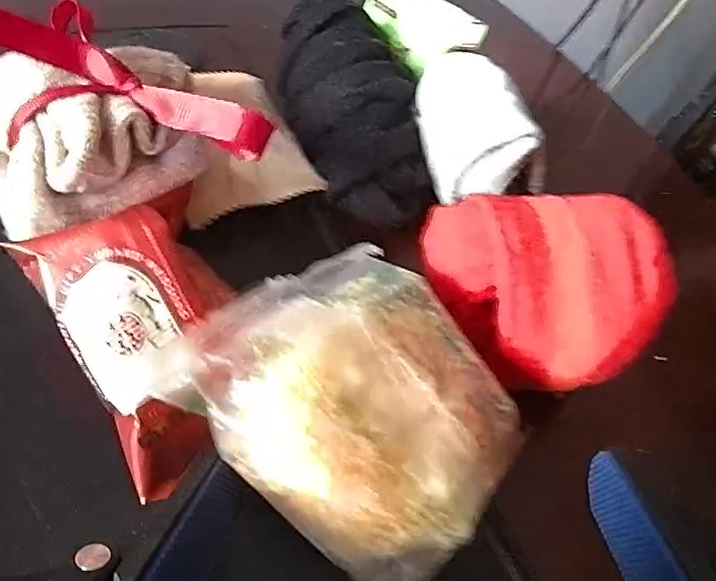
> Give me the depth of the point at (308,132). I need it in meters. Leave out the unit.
0.175
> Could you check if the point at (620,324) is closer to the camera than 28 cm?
yes
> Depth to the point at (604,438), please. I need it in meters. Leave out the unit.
0.164
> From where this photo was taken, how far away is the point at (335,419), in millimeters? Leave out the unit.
102
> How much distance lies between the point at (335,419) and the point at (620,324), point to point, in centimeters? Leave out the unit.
9.0
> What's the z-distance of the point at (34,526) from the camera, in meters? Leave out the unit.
0.097
